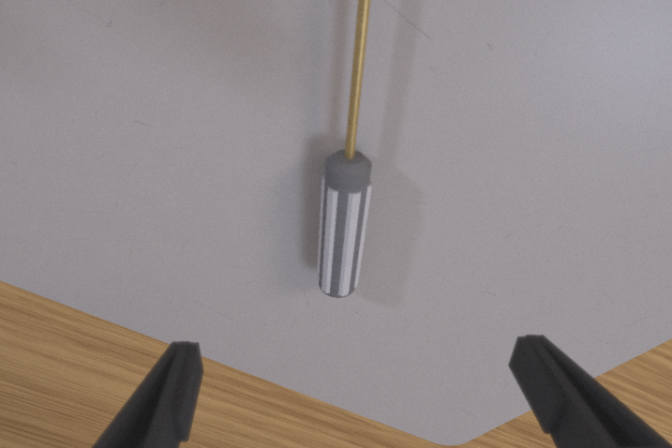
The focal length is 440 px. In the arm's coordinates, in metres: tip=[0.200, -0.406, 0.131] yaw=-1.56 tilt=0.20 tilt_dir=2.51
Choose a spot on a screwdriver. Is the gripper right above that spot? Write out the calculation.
Screwdriver: pixel (346, 190)
Going straight down, the gripper lands at: (360, 139)
Error right in the image ≈ -0.004 m
Error up in the image ≈ -0.011 m
Image right, in the arm's axes = (cos(yaw), sin(yaw)) = (cos(-1.56), sin(-1.56)) = (0.011, -1.000)
Image up, in the arm's axes = (-sin(yaw), cos(yaw)) = (1.000, 0.011)
Move = error right × image right + error up × image up = -0.004 × (0.011, -1.000) + (-0.011) × (1.000, 0.011) = (-0.011, 0.004) m
New position = tip + move = (0.200, -0.406) + (-0.011, 0.004) = (0.189, -0.402) m
Distance to move = √((-0.011)² + 0.004²) = 0.012 m
Lined up (within 0.02 m)? 0.012 < 0.02, so yes
